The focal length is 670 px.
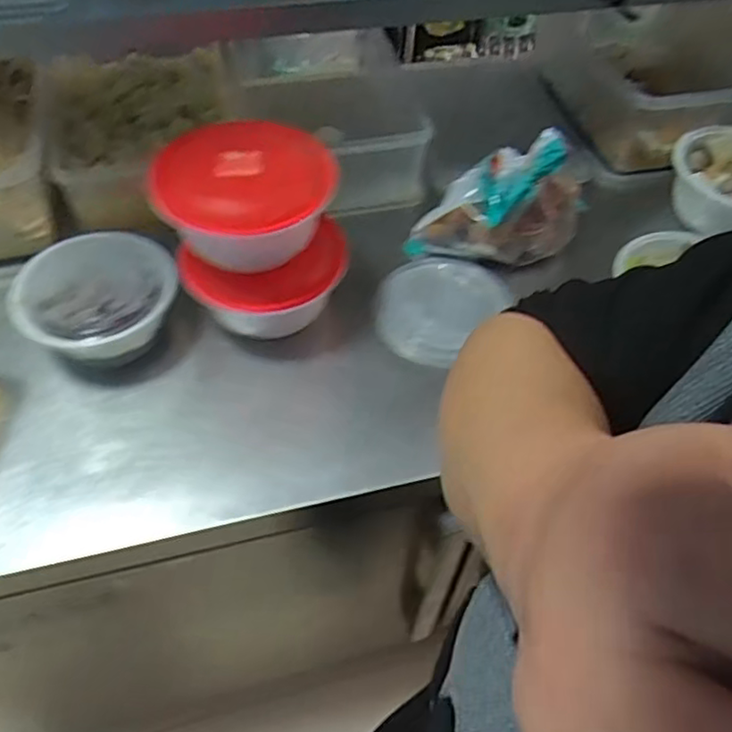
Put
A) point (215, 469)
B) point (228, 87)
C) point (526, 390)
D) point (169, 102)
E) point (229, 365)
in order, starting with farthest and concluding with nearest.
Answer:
point (228, 87)
point (169, 102)
point (229, 365)
point (215, 469)
point (526, 390)

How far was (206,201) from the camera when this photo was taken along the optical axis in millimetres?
651

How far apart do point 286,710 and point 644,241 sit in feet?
3.61

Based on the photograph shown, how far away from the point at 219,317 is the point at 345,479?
0.24 m

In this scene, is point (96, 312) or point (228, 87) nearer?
point (96, 312)

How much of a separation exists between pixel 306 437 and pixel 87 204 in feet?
1.46

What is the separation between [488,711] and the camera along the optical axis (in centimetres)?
26.5

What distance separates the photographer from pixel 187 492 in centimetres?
66.6

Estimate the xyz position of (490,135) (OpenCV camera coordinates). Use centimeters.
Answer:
(20.5, -38.0, 109.9)

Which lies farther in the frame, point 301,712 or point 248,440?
point 301,712

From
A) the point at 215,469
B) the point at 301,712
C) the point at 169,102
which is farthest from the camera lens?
the point at 301,712

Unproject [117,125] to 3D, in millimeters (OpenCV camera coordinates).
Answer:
(-359, -347, 963)

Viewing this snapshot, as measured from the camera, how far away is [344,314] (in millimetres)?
805

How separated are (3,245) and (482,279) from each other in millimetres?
616

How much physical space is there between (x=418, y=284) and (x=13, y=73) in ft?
2.21

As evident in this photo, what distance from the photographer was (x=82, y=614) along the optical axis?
0.74 meters

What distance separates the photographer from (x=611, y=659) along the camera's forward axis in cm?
10.1

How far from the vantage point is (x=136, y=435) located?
70.6 centimetres

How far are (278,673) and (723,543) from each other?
49.07 inches

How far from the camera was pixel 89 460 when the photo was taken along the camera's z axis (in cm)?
68.9

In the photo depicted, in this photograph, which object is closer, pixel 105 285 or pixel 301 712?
pixel 105 285

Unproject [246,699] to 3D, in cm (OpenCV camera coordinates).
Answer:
(-22.6, 63.3, 126.5)

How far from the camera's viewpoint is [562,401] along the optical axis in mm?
250
